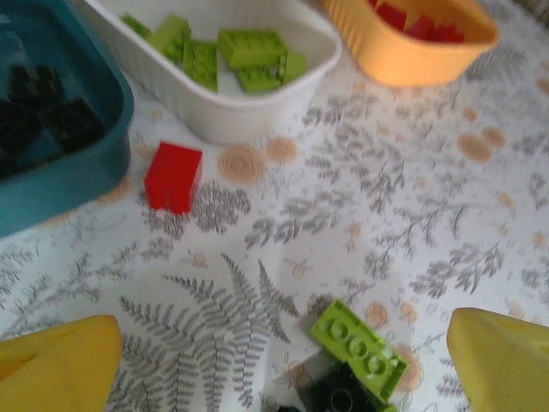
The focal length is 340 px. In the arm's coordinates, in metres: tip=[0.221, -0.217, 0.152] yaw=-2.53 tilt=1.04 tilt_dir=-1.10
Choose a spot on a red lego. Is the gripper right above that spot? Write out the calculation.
Red lego: pixel (174, 175)
Where the gripper would land: (233, 378)
Gap right in the picture ≈ -0.052 m
Gap up in the picture ≈ 0.123 m
Picture right, in the arm's axes = (cos(yaw), sin(yaw)) = (cos(-2.53), sin(-2.53)) = (-0.819, -0.574)
Picture up, in the arm's axes = (-sin(yaw), cos(yaw)) = (0.574, -0.819)
Move = gap right × picture right + gap up × picture up = -0.052 × (-0.819, -0.574) + 0.123 × (0.574, -0.819) = (0.113, -0.071) m
Goal = tip + move = (0.221, -0.217) + (0.113, -0.071) = (0.334, -0.288) m
Length of the move = √(0.113² + (-0.071)²) = 0.133 m
Lined up (within 0.02 m)? 0.133 ≥ 0.02, so no
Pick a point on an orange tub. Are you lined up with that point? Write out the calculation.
Orange tub: pixel (395, 59)
Where the gripper would land: (233, 378)
Gap right in the picture ≈ 0.146 m
Gap up in the picture ≈ 0.292 m
Picture right, in the arm's axes = (cos(yaw), sin(yaw)) = (cos(-2.53), sin(-2.53)) = (-0.819, -0.574)
Picture up, in the arm's axes = (-sin(yaw), cos(yaw)) = (0.574, -0.819)
Move = gap right × picture right + gap up × picture up = 0.146 × (-0.819, -0.574) + 0.292 × (0.574, -0.819) = (0.048, -0.323) m
Goal = tip + move = (0.221, -0.217) + (0.048, -0.323) = (0.269, -0.540) m
Length of the move = √(0.048² + (-0.323)²) = 0.327 m
Lined up (within 0.02 m)? 0.327 ≥ 0.02, so no
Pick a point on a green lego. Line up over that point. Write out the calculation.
Green lego: pixel (344, 335)
Where the gripper would land: (233, 378)
Gap right in the picture ≈ 0.072 m
Gap up in the picture ≈ 0.025 m
Picture right, in the arm's axes = (cos(yaw), sin(yaw)) = (cos(-2.53), sin(-2.53)) = (-0.819, -0.574)
Picture up, in the arm's axes = (-sin(yaw), cos(yaw)) = (0.574, -0.819)
Move = gap right × picture right + gap up × picture up = 0.072 × (-0.819, -0.574) + 0.025 × (0.574, -0.819) = (-0.045, -0.062) m
Goal = tip + move = (0.221, -0.217) + (-0.045, -0.062) = (0.176, -0.279) m
Length of the move = √((-0.045)² + (-0.062)²) = 0.077 m
Already lined up (within 0.02 m)? 0.077 ≥ 0.02, so no
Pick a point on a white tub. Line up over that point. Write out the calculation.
White tub: pixel (227, 116)
Where the gripper would land: (233, 378)
Gap right in the picture ≈ -0.020 m
Gap up in the picture ≈ 0.169 m
Picture right, in the arm's axes = (cos(yaw), sin(yaw)) = (cos(-2.53), sin(-2.53)) = (-0.819, -0.574)
Picture up, in the arm's axes = (-sin(yaw), cos(yaw)) = (0.574, -0.819)
Move = gap right × picture right + gap up × picture up = -0.020 × (-0.819, -0.574) + 0.169 × (0.574, -0.819) = (0.113, -0.127) m
Goal = tip + move = (0.221, -0.217) + (0.113, -0.127) = (0.334, -0.344) m
Length of the move = √(0.113² + (-0.127)²) = 0.170 m
Already lined up (within 0.02 m)? 0.170 ≥ 0.02, so no
